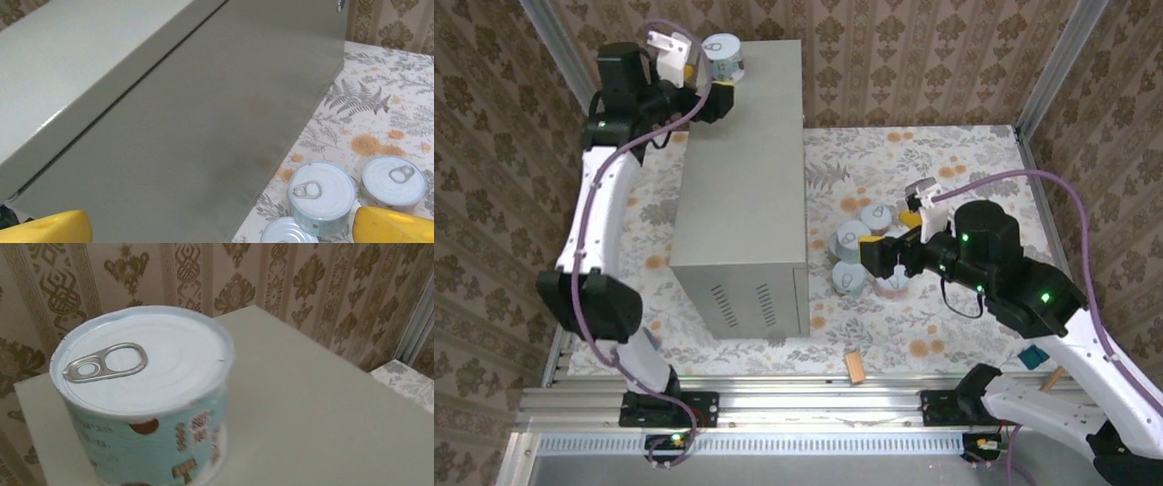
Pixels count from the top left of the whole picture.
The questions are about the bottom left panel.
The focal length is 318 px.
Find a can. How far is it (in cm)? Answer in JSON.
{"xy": [145, 410], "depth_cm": 11.1}
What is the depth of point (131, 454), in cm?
12.4
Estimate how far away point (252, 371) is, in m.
0.224
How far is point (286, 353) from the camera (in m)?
0.240
